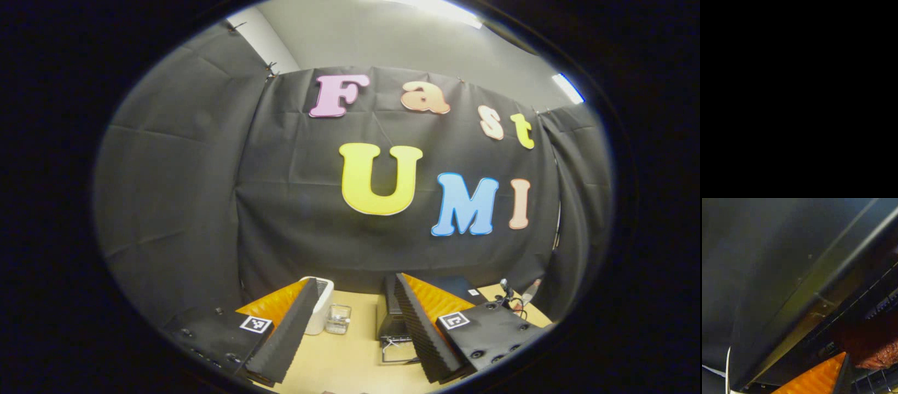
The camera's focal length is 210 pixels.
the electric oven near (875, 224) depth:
7.3 centimeters
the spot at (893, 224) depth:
6.7 centimeters
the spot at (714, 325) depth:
58.3 centimeters
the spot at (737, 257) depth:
43.8 centimeters
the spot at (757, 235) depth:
39.8 centimeters
